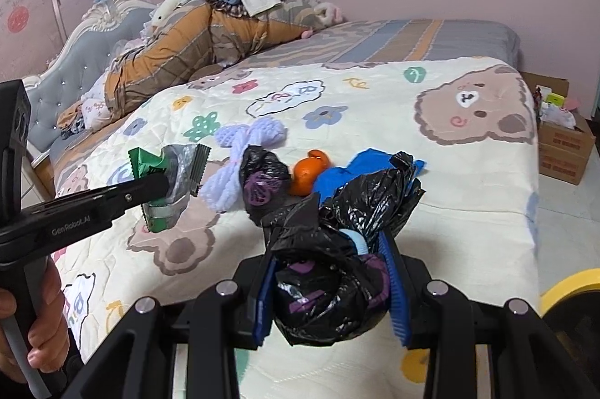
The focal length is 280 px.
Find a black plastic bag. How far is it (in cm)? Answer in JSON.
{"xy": [264, 177], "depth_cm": 28.8}
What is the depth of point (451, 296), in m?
0.07
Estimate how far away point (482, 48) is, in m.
0.84
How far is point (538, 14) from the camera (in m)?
1.03
